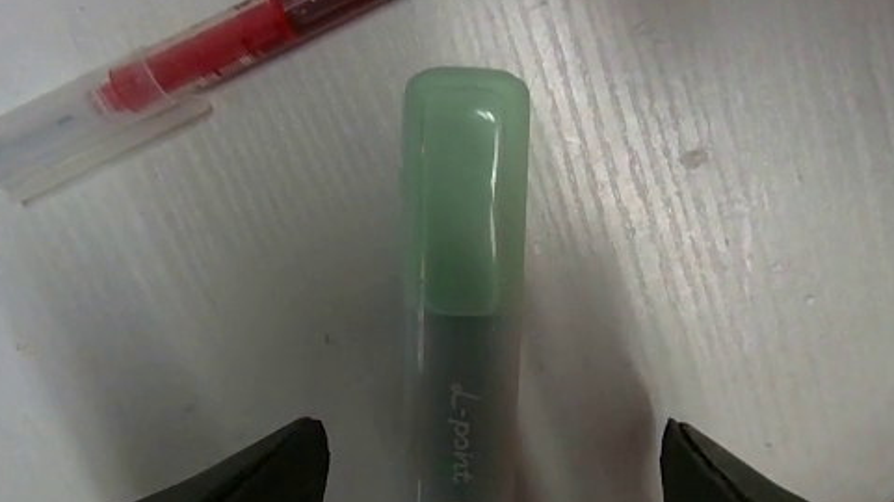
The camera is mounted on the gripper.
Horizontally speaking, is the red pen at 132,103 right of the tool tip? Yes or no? No.
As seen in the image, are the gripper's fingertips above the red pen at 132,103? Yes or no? No.
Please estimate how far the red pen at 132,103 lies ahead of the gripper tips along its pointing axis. 4.4 centimeters.
